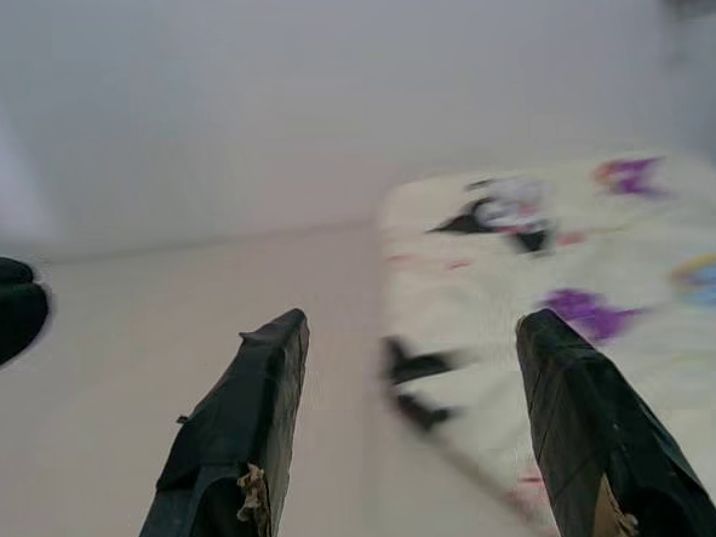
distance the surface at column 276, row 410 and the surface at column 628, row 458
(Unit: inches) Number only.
2
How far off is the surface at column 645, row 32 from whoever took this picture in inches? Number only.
33
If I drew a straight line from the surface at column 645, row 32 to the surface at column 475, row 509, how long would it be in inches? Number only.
33
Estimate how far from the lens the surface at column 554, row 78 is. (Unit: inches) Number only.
34
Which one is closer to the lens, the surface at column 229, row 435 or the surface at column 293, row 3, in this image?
surface at column 229, row 435
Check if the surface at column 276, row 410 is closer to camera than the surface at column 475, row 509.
Yes.
